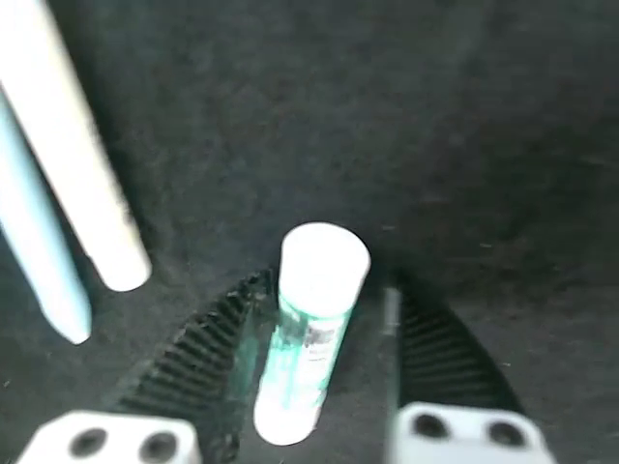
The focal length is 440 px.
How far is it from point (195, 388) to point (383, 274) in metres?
0.054

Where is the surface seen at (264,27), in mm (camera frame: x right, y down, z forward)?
(-7, -36, 81)

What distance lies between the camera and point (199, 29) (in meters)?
0.084

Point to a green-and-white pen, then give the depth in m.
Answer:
[324,253], 0.113 m

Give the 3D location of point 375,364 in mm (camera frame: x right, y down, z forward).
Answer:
(23, 45, 141)

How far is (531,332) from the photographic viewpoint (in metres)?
0.119

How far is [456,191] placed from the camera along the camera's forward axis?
0.316ft

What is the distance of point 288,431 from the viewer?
149 mm

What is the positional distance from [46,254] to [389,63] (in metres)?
0.099

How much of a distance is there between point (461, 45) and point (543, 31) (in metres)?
0.013

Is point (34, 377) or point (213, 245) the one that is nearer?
point (213, 245)

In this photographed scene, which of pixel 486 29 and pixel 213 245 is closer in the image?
pixel 486 29

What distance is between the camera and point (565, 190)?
0.303 ft

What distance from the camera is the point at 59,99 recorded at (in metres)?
0.090

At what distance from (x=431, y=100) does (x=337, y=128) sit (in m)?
0.019

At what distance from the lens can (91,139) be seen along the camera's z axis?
3.86 inches

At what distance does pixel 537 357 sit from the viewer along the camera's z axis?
0.409 ft

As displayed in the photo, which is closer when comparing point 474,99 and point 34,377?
point 474,99
